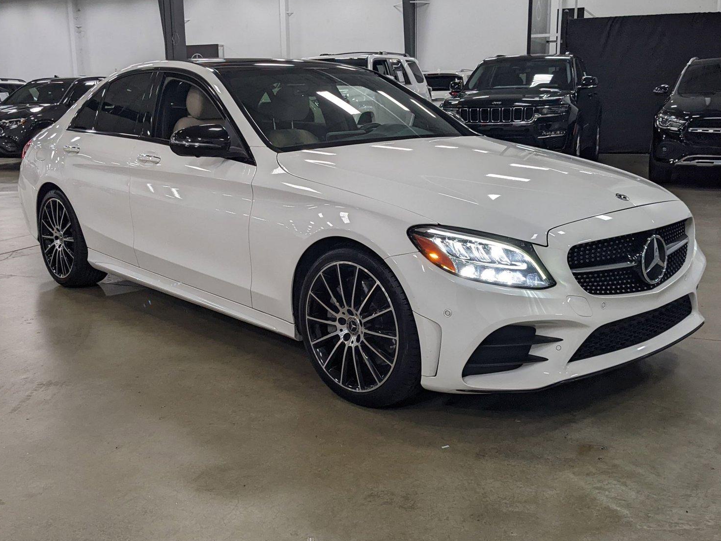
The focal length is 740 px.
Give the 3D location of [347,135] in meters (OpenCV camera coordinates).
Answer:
(-0.06, -0.64, 3.51)

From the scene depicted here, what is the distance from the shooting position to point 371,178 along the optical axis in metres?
2.90

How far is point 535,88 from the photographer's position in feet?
31.4

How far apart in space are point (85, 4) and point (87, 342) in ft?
88.6

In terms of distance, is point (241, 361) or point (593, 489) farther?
point (241, 361)

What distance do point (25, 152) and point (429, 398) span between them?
3.52 meters

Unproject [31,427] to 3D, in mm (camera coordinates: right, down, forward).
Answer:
(-1298, 620, 2879)

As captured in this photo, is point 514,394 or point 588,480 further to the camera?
point 514,394

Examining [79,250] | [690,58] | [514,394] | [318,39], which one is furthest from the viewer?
[318,39]

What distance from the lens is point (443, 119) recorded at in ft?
13.5

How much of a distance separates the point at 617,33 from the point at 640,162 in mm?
2880

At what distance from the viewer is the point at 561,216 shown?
8.79ft

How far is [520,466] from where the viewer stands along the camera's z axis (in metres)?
2.54

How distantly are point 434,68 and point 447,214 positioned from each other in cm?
2088

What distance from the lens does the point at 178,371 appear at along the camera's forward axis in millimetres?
3433

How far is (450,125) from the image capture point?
405cm

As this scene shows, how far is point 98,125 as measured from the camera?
431 centimetres

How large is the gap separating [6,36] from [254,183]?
3018 centimetres

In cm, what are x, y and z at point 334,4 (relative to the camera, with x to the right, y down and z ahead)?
(-82, -847, 2344)

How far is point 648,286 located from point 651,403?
0.53 m

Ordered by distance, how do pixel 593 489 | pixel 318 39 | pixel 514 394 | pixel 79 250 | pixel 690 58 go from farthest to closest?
pixel 318 39, pixel 690 58, pixel 79 250, pixel 514 394, pixel 593 489

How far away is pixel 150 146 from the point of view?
3.83m

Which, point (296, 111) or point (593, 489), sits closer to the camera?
point (593, 489)
